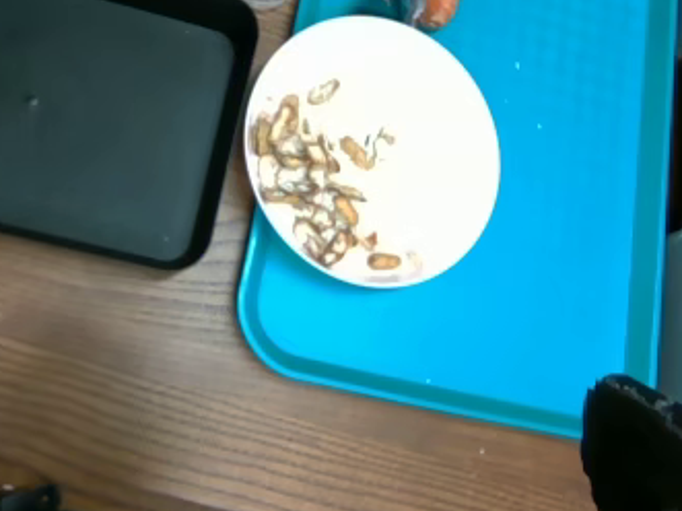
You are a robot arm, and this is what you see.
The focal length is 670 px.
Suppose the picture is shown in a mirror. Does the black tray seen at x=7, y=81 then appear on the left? No
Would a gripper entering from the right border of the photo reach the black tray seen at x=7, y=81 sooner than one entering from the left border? No
